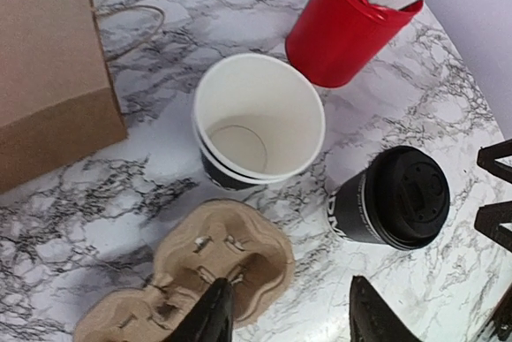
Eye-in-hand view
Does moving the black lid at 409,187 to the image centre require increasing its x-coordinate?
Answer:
No
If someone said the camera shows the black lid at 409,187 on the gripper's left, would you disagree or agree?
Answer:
Disagree
